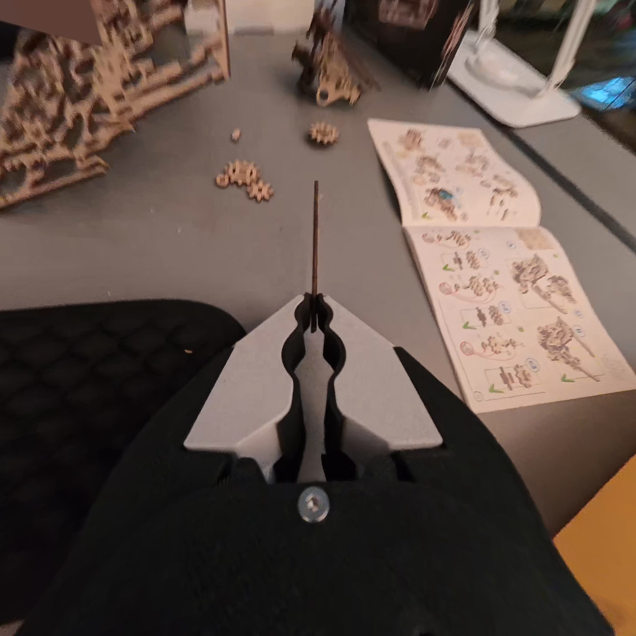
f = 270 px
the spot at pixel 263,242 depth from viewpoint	20.0 cm
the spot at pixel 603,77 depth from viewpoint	249.4 cm
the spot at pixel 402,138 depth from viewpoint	28.7 cm
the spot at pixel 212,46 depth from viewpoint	15.3 cm
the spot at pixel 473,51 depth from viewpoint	40.9 cm
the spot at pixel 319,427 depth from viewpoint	14.9 cm
